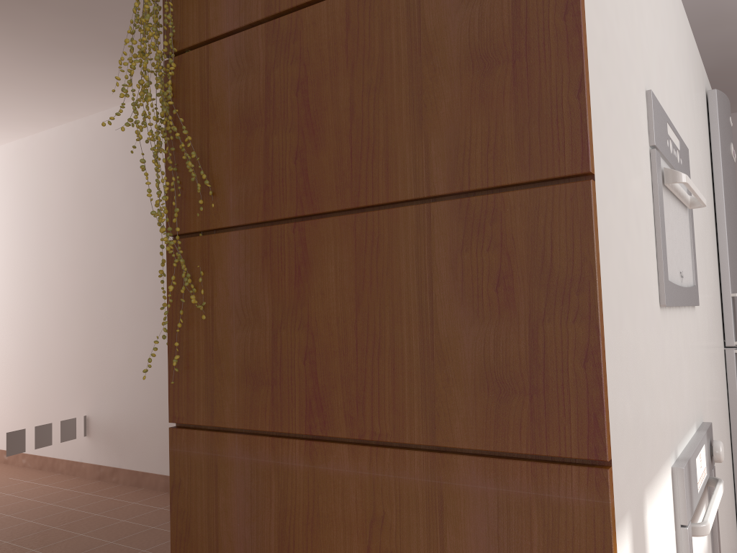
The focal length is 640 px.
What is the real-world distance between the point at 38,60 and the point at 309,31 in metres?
3.00

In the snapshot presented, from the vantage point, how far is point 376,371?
1078 millimetres

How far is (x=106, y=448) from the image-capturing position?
423 centimetres

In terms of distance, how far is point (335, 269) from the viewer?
3.72 feet

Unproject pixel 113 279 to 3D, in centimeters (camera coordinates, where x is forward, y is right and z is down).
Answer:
(426, -170, 2)

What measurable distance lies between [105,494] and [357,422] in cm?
339

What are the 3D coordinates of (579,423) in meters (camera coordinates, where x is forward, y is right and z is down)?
(0.89, 0.29, 0.20)

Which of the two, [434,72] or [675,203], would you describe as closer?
[434,72]

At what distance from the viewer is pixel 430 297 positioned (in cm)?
103

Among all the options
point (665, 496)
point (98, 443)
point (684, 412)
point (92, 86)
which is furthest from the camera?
point (98, 443)

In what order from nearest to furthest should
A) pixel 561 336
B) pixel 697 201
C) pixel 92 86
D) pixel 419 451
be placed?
1. pixel 561 336
2. pixel 419 451
3. pixel 697 201
4. pixel 92 86

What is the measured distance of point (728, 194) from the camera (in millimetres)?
2623

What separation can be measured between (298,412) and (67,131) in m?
4.21

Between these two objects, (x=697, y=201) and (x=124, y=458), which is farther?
(x=124, y=458)

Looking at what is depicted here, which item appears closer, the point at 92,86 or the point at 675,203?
the point at 675,203

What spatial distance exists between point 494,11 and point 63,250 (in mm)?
4320

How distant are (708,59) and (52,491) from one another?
15.9ft

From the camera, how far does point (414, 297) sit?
104 centimetres

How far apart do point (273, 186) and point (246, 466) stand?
542 mm

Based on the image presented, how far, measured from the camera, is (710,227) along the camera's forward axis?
2408 millimetres

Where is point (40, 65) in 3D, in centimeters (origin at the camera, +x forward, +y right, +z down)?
(360, -185, -119)

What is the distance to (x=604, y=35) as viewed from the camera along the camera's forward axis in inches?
40.5

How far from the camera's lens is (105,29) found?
3187mm
